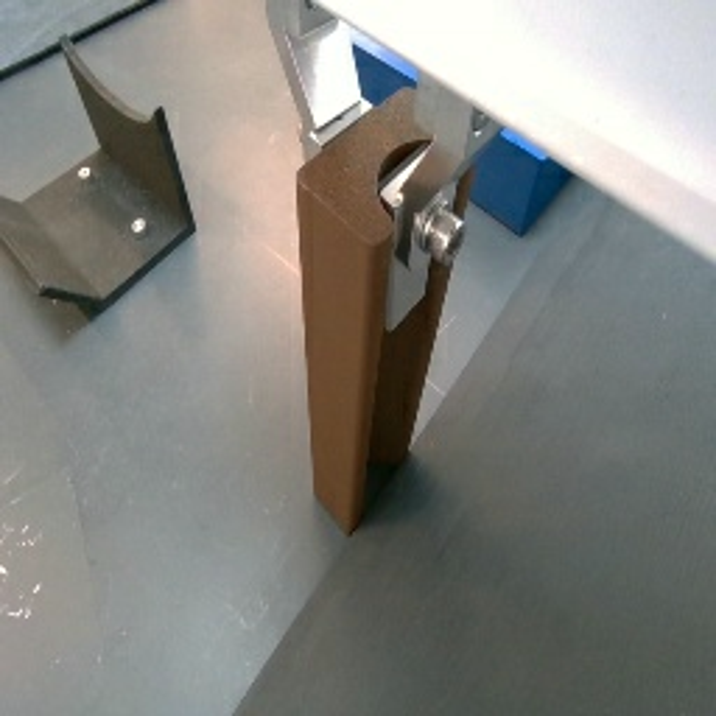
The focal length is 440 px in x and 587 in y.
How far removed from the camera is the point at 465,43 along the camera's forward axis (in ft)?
0.25

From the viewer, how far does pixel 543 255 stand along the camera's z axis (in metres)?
0.29

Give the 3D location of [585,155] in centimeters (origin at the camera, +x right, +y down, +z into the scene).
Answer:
(3.7, -2.4, 6.7)

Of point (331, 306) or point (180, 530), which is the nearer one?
point (331, 306)

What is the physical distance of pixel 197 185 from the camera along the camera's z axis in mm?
354

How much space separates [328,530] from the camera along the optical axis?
0.740 ft

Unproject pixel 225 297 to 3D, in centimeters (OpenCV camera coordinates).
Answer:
(-8.5, -3.1, 29.9)

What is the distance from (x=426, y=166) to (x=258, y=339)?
0.620 feet

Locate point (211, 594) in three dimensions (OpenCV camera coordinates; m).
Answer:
(-0.068, 0.087, 0.212)

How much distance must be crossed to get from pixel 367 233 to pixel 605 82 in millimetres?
58

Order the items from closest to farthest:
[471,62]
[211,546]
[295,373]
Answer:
1. [471,62]
2. [211,546]
3. [295,373]

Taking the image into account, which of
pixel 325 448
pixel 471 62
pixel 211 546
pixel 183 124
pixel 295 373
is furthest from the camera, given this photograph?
pixel 183 124

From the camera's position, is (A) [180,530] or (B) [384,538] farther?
(A) [180,530]

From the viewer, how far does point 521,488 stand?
16.1 centimetres

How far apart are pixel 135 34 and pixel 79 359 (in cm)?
34.0

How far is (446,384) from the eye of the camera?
10.45 inches

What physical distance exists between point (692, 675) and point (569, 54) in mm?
97

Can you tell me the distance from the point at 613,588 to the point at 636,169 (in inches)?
3.47

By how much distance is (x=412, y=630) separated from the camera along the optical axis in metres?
0.15

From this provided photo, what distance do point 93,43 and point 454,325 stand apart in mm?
459

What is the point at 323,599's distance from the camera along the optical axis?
0.642ft

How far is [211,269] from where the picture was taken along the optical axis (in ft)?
1.02
